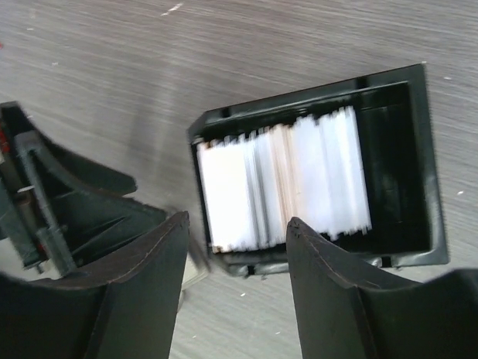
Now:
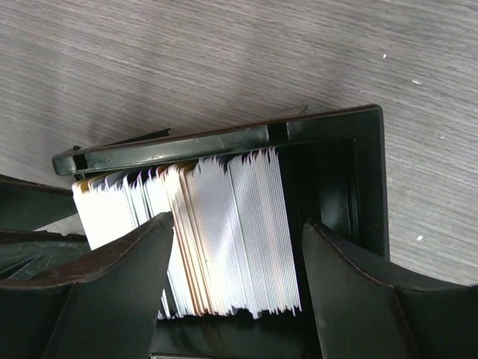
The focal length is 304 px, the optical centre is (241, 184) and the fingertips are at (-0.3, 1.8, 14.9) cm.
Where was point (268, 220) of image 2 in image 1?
[346, 160]
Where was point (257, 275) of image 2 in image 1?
[335, 204]
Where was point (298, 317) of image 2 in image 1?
[369, 233]
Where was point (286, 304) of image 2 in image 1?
[358, 225]
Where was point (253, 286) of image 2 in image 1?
[332, 213]
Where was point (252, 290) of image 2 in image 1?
[331, 216]
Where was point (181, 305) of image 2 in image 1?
[275, 230]
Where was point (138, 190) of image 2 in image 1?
[251, 144]
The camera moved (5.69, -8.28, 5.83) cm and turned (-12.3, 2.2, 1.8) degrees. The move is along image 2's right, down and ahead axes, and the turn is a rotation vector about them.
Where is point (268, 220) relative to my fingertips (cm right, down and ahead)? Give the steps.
Same point in image 1: (346, 160)
Lens distortion: small
Corrected for the turn = (346, 160) rotated by (12.3, -2.2, -1.8) degrees = (335, 90)
Parallax in y = 90 - 220 = -130 px
Pixels from centre = 90 - 184 = -94 px
Depth = (focal length × move down - pixels from centre × move ahead) / parallax = (304 × (-8.28) - (-94) × 5.83) / (-130) = (-2517.12 - (-548.02)) / (-130) = -1969.1 / (-130) = 15.1 cm
Right of the camera = (x - centre x) × depth / focal length = (268 - 241) × 15.1 / 304 = 1.3 cm
Down from the camera = (y - centre y) × depth / focal length = (220 - 184) × 15.1 / 304 = 1.8 cm
Offset = (right, down, depth) - fingertips = (1.3, 1.8, 15.1) - (-0.3, 1.8, 14.9) = (1.6, 0.0, 0.2) cm
Between the fingers? yes
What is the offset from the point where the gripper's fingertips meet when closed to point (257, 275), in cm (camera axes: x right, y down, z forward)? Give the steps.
Same point in image 1: (335, 204)
Lens distortion: small
Corrected for the turn = (335, 204) rotated by (12.3, -2.2, -1.8) degrees = (323, 136)
Parallax in y = 136 - 275 = -139 px
Pixels from centre = 136 - 184 = -48 px
Depth = (focal length × move down - pixels from centre × move ahead) / parallax = (304 × (-8.28) - (-48) × 5.83) / (-139) = (-2517.12 - (-279.84)) / (-139) = -2237.28 / (-139) = 16.1 cm
Right of the camera = (x - centre x) × depth / focal length = (257 - 241) × 16.1 / 304 = 0.8 cm
Down from the camera = (y - centre y) × depth / focal length = (275 - 184) × 16.1 / 304 = 4.8 cm
Offset = (right, down, depth) - fingertips = (0.8, 4.8, 16.1) - (-0.3, 1.8, 14.9) = (1.1, 3.0, 1.2) cm
Between the fingers? no
